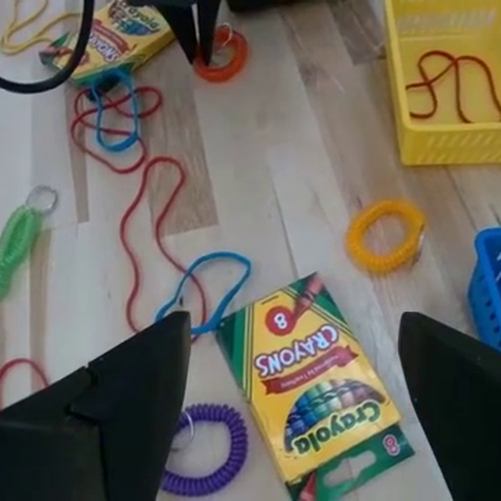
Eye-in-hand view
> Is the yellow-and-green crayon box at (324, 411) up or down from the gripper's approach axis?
down
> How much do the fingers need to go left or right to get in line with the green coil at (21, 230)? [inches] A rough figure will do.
left 7
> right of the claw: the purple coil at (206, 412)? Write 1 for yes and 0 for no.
0
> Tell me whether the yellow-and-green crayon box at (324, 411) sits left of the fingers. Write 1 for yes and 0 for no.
0
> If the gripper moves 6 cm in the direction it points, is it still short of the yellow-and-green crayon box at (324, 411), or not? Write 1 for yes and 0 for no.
1
